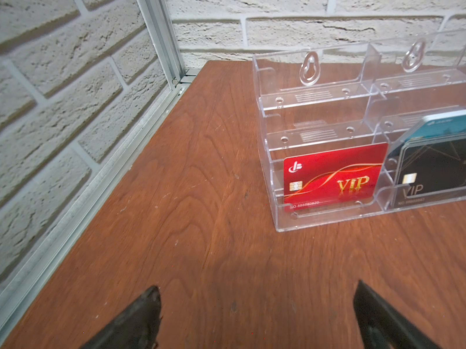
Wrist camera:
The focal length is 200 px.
**What distance is the red VIP card at (336, 176) from the robot's fingertips?**
Roughly 11.0 cm.

**In the approach direction, what's the distance between the fingertips and the black VIP card at (442, 163)?**
About 8.5 cm.

**Relative to my fingertips, how far to the side is the black VIP card at (442, 163)?**
Just about 15.3 cm to the right.

**I'd like to know the vertical offset, gripper frame, from my fingers' line to the black VIP card at (442, 163).**
Jog 2.9 cm up.

